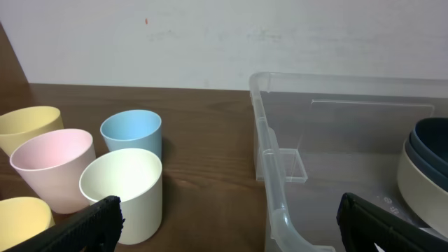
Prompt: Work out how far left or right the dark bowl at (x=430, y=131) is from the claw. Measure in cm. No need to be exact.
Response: 27 centimeters right

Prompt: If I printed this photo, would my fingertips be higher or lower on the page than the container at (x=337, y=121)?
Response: lower

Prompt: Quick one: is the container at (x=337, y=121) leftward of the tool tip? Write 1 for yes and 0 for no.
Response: 0

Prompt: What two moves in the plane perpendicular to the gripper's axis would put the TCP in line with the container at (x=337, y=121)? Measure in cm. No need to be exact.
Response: 18 centimeters right; 8 centimeters down

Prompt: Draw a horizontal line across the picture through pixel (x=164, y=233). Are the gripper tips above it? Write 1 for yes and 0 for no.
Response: 1

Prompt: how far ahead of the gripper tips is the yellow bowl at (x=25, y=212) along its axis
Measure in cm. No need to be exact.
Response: 7 centimeters

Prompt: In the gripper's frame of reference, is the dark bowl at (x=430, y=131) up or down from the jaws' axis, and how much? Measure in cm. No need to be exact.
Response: 6 centimeters down

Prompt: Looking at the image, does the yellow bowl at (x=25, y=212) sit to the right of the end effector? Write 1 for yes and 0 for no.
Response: 0

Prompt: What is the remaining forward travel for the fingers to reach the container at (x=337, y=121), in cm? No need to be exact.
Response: 25 centimeters

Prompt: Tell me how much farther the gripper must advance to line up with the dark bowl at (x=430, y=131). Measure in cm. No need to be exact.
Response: 19 centimeters

